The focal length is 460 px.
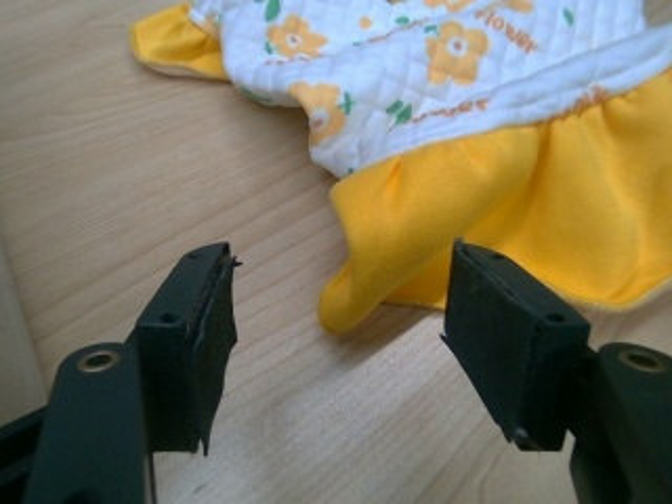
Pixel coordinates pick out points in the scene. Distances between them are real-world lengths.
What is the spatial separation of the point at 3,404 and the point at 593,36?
264 mm

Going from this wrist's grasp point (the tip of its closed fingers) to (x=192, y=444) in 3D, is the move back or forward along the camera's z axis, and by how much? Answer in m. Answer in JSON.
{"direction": "back", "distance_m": 0.040}

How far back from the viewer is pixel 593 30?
21.6cm

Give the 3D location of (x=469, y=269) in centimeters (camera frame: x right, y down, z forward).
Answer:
(2.6, 0.3, 9.1)

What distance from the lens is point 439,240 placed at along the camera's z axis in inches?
5.15

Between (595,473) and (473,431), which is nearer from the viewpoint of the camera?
(595,473)

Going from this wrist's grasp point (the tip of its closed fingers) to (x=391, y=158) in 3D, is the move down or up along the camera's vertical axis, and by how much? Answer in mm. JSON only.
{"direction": "up", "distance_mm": 34}

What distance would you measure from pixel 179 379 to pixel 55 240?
0.130 meters

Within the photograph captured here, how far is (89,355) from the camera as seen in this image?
6.4 cm

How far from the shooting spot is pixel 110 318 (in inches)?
5.88

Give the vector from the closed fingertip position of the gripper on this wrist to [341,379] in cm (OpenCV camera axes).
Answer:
(0.2, 3.3, 2.8)

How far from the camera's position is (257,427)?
13.2 centimetres

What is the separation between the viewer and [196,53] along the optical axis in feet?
0.719

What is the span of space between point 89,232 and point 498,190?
0.480 ft

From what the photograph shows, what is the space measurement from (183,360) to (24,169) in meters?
0.170

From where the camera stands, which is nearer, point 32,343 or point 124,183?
point 32,343

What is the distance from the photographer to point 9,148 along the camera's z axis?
191 millimetres

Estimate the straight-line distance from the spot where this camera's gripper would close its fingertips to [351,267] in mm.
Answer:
12

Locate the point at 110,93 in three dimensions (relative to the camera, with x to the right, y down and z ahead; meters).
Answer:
(-0.110, -0.078, 0.211)

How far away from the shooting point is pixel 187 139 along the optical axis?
19.5 centimetres

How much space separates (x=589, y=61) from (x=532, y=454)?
0.126m

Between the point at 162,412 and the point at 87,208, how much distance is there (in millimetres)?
133

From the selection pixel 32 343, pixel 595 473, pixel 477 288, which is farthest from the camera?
pixel 32 343

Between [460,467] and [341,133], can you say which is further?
[341,133]

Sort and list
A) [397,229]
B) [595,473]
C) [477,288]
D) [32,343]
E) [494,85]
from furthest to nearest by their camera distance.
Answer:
[494,85] > [32,343] > [397,229] > [477,288] > [595,473]

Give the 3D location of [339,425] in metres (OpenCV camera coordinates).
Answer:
(0.001, 0.051, 0.134)

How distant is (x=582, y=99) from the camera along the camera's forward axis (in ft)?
0.504
